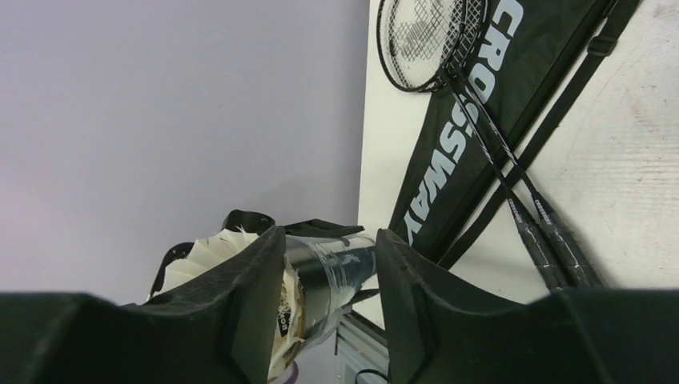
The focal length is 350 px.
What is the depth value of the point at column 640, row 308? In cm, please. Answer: Looks like 3.2 centimetres.
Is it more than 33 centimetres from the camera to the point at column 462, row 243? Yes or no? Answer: yes
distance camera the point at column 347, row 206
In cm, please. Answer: It's roughly 78.1 centimetres from the lens.
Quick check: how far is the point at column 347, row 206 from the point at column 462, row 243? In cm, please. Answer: Roughly 33.1 centimetres in a straight line.
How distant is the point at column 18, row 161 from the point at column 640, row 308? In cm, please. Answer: Best guess: 68.4 centimetres.
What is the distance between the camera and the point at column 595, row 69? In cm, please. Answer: Roughly 35.1 centimetres from the viewpoint.
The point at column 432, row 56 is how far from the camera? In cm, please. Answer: Somewhere near 54.9 centimetres.
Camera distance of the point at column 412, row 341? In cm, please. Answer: Estimated at 8.3 centimetres.
